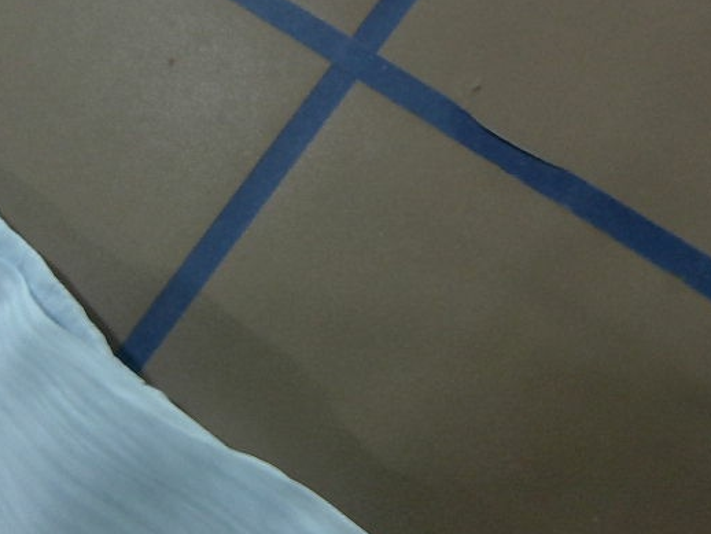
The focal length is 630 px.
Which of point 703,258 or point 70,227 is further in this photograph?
point 70,227

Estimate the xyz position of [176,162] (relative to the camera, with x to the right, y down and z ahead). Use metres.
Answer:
(-0.058, -0.034, 0.203)

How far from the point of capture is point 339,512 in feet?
0.571

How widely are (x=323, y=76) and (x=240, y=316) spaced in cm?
8.0

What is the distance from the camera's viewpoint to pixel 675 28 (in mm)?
184

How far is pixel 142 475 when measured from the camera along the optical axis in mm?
179

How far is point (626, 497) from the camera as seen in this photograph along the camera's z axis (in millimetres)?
164

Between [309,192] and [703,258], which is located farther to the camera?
[309,192]

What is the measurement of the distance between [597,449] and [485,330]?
0.042m

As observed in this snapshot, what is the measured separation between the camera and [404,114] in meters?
0.193

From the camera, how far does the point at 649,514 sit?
0.162 meters

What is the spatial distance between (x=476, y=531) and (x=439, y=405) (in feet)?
0.110

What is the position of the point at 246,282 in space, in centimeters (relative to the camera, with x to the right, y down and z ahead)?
(-3.3, 0.5, 19.1)

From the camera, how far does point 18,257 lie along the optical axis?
193 mm

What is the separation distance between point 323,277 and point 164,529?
3.29 inches

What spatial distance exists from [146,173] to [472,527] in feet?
0.472

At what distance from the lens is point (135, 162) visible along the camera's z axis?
205mm

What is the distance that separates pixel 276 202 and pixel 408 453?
0.273 feet

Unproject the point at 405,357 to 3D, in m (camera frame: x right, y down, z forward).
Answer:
(0.014, 0.026, 0.180)

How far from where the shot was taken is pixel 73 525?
0.180 metres

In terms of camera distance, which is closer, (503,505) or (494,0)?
(503,505)
